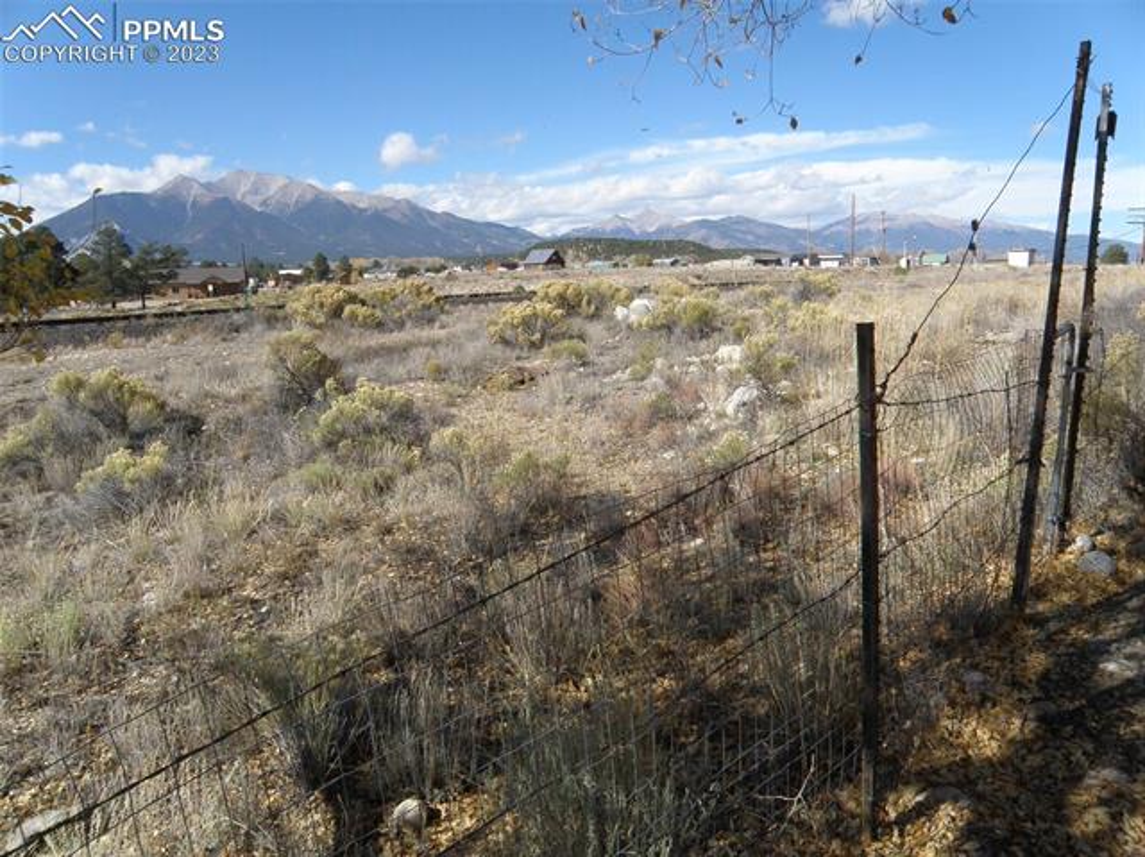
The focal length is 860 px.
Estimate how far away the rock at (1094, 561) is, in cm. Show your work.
Opposite edges: (1077, 559), (1116, 566)
Physical size ≈ 20.5 cm
Size in pixels = sqrt((1116 - 1077)^2 + (566 - 559)^2) = 40 px
Distance = focal length * physical size / size in pixels = 860 * 20.5 / 40 = 440.8 cm
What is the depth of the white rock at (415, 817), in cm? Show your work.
Opposite edges: (389, 818), (440, 817)
Physical size ≈ 14.5 cm
Size in pixels = sqrt((440 - 389)^2 + (818 - 817)^2) = 51 px
Distance = focal length * physical size / size in pixels = 860 * 14.5 / 51 = 244.5 cm
